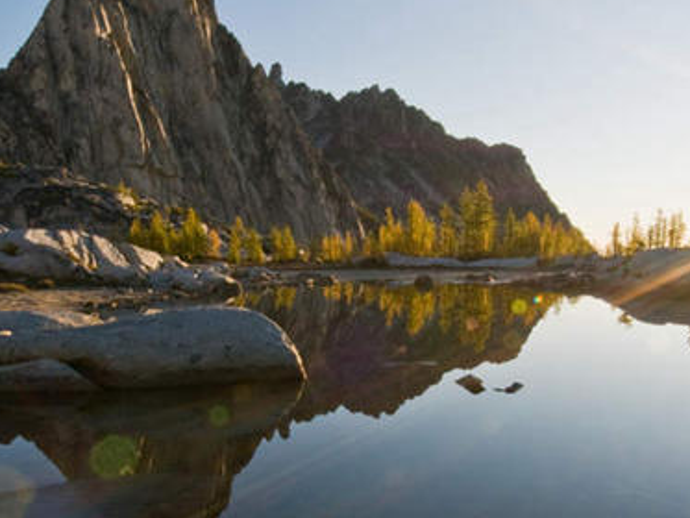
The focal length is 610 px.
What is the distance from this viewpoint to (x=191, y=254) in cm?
7289

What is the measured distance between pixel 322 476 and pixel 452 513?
5.56ft

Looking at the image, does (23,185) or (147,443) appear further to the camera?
(23,185)

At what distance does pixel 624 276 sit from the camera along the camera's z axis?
150 ft

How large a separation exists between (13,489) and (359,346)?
12.0m

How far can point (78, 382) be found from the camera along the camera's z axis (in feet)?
35.3

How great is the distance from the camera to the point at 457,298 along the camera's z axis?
3645 centimetres

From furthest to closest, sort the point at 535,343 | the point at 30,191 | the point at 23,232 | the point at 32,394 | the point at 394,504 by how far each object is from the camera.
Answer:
the point at 30,191, the point at 23,232, the point at 535,343, the point at 32,394, the point at 394,504

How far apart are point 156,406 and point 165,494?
3.98 m

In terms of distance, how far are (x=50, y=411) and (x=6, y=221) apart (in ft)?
224

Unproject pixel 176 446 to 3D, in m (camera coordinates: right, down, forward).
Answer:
(-2.23, 2.50, 7.82)

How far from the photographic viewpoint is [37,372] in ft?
35.0

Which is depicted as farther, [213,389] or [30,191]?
[30,191]

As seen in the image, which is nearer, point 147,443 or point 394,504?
point 394,504

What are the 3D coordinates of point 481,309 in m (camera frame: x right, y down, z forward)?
(6.56, 2.61, 29.48)

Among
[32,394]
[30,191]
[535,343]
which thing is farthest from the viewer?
[30,191]

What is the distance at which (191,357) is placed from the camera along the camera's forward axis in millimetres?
11293

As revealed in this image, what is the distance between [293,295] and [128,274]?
457 inches

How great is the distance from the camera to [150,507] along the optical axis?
583cm

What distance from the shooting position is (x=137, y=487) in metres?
6.35

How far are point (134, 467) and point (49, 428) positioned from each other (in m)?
2.36

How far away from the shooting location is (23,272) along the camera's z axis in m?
38.0

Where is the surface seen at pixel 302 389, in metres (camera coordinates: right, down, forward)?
(-0.82, 2.55, 11.55)
